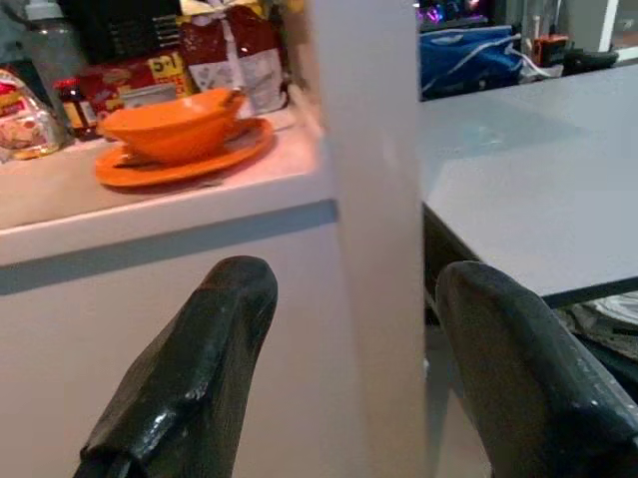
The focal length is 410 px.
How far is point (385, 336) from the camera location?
0.54 meters

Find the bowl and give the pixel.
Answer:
[176,125]

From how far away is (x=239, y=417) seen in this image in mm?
79

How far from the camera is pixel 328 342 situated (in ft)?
1.78

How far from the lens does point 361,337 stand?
53.6cm

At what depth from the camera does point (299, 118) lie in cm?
56.5

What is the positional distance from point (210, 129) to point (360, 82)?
0.645ft

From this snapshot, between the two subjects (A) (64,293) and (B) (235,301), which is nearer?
(B) (235,301)

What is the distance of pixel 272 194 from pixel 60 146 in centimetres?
53.5

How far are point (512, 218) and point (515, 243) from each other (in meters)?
0.05

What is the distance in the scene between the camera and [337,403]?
2.001ft

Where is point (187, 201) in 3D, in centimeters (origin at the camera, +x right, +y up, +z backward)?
(-13.1, 3.8, -40.6)

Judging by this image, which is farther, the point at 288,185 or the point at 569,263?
the point at 288,185

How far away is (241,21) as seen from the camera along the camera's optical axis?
2.141ft

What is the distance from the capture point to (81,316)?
18.49 inches

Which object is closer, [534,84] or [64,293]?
[64,293]

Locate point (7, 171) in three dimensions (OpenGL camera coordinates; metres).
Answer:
(-0.482, 0.105, -0.629)

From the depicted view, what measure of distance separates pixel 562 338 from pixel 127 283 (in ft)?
1.53
